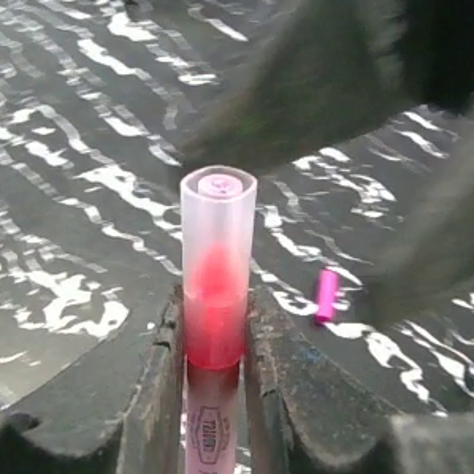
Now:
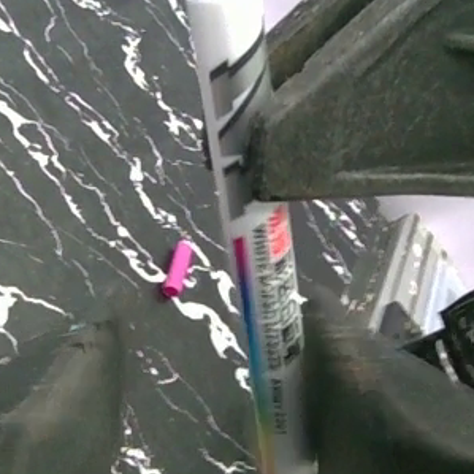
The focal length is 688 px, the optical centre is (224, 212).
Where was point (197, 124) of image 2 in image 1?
[325, 153]
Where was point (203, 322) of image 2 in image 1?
[361, 339]
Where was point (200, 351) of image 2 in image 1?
[361, 363]
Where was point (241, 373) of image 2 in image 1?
[407, 376]
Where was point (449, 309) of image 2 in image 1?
out of view
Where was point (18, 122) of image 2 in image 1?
[159, 211]
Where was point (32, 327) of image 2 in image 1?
hidden
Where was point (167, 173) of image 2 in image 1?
[303, 209]
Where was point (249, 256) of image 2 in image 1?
moved
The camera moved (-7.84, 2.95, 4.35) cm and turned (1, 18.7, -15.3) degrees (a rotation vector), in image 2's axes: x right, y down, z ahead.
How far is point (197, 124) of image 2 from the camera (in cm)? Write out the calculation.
Same point in image 1: (325, 153)
Lens distortion: small
Without the rotation = (325, 153) rotated by (-1, -18.7, 15.3) degrees = (112, 164)
Disparity in x = 112 - 197 = -85 px
Pixels from centre = 112 - 224 = -112 px
Depth = (focal length * move right - pixels from centre * move ahead) / disparity = (688 * (-7.84) - (-112) * 4.35) / (-85) = (-5393.92 - (-487.2)) / (-85) = -4906.72 / (-85) = 57.7 cm
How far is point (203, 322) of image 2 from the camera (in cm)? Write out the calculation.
Same point in image 1: (361, 339)
Lens distortion: small
Without the rotation = (361, 339) rotated by (-1, -18.7, 15.3) degrees = (97, 353)
Disparity in x = 97 - 203 = -106 px
Pixels from centre = 97 - 224 = -127 px
Depth = (focal length * move right - pixels from centre * move ahead) / disparity = (688 * (-7.84) - (-127) * 4.35) / (-106) = (-5393.92 - (-552.45)) / (-106) = -4841.47 / (-106) = 45.7 cm
